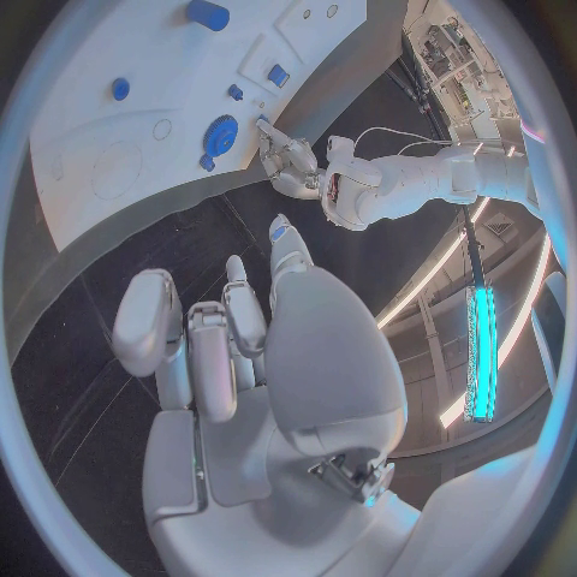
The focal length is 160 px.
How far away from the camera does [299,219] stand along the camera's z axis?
3.295 ft

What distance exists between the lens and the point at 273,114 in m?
0.260

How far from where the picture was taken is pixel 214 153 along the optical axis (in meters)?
0.208

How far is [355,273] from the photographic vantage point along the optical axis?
1.091 metres

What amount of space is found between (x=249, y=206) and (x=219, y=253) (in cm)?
31.1

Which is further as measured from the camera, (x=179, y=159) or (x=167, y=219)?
(x=167, y=219)

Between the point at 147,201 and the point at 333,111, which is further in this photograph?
the point at 333,111

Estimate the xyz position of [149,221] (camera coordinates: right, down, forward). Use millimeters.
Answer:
(-234, -93, 219)

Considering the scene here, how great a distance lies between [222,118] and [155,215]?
175 millimetres

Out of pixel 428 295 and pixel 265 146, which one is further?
pixel 428 295

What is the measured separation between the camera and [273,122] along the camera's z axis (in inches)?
11.23

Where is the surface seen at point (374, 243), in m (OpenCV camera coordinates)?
(0.631, -0.247, 0.998)

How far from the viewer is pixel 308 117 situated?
0.367 metres

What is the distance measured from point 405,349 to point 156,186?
10.521 feet

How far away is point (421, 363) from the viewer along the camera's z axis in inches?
79.38

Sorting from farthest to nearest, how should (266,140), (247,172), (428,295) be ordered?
(428,295), (247,172), (266,140)

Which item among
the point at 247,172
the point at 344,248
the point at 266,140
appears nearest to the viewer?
the point at 266,140

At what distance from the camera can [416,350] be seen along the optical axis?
2065 mm

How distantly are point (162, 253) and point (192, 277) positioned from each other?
184mm

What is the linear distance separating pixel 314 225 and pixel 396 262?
2.154 feet

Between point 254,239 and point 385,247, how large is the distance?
3.000 ft

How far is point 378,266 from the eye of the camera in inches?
41.34

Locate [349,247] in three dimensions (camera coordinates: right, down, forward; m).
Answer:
(0.450, -0.223, 1.033)
